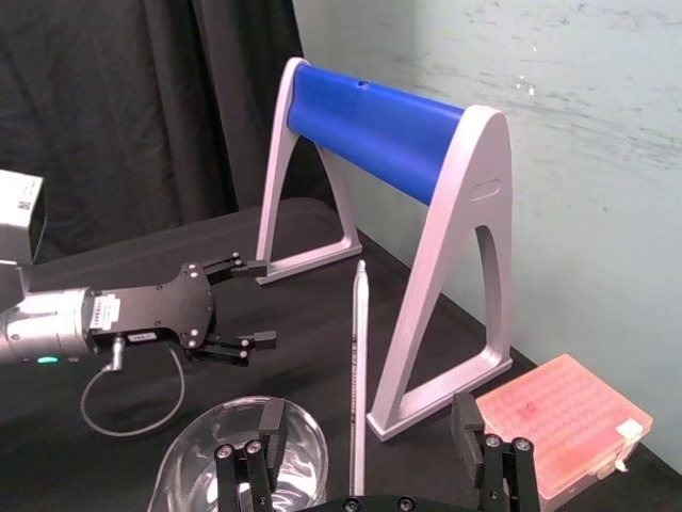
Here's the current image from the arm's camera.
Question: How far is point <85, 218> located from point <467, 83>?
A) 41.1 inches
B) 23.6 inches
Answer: A) 41.1 inches

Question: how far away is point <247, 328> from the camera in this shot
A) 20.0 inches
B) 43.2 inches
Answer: A) 20.0 inches

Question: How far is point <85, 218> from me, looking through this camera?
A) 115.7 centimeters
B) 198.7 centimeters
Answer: A) 115.7 centimeters

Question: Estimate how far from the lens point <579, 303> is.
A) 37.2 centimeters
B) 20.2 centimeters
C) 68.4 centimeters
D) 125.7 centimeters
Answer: C) 68.4 centimeters

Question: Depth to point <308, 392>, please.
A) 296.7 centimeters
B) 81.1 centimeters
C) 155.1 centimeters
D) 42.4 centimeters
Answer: D) 42.4 centimeters

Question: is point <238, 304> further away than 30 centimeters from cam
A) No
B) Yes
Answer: B) Yes

